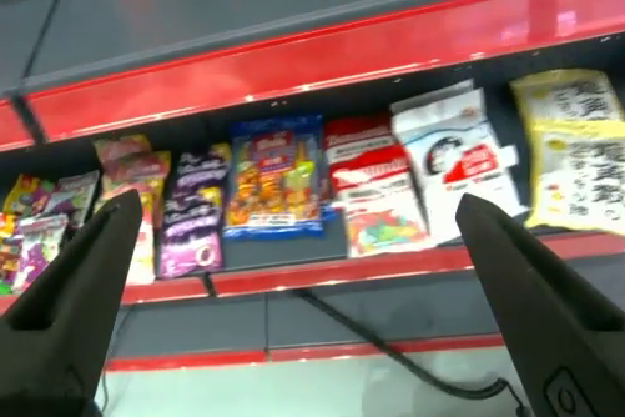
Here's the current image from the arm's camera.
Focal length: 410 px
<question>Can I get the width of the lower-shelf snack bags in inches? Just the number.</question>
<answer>6.3</answer>
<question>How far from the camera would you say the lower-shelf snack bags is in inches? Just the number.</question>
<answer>27.5</answer>
